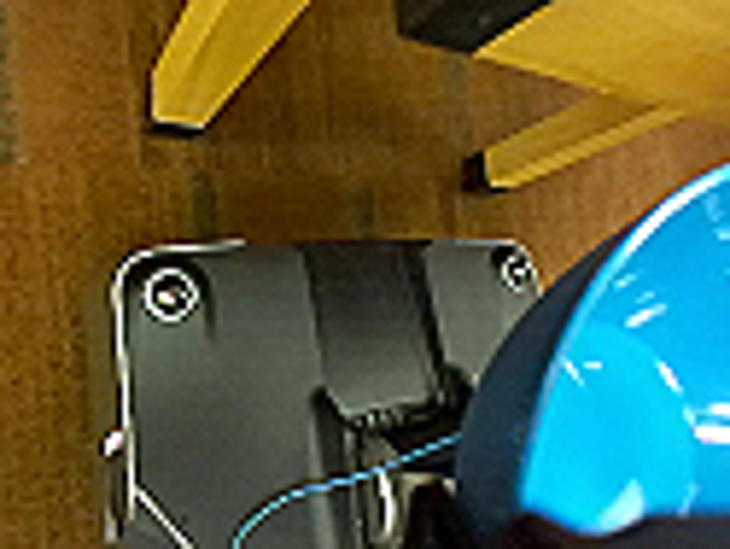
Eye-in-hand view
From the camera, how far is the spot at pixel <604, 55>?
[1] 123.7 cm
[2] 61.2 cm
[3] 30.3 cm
3
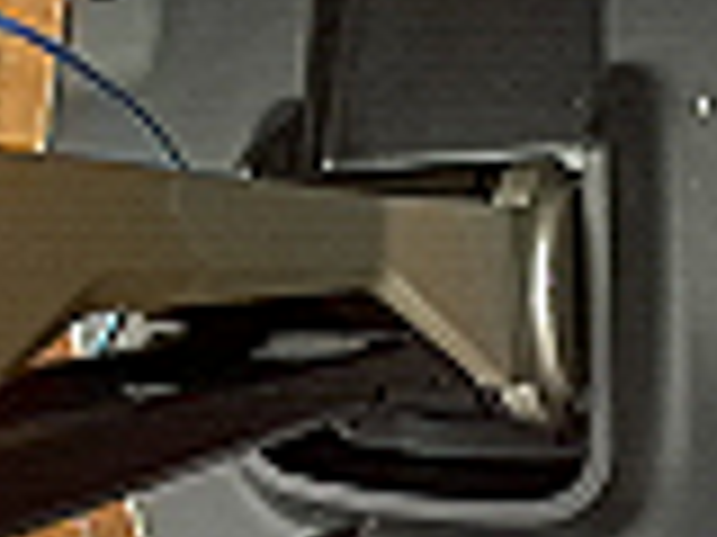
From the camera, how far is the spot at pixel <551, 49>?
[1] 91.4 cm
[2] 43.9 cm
2
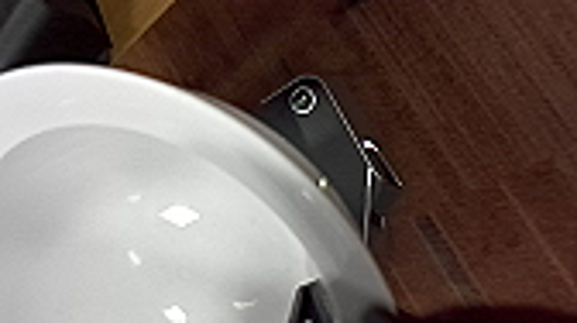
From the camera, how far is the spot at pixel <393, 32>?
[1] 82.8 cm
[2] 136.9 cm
1
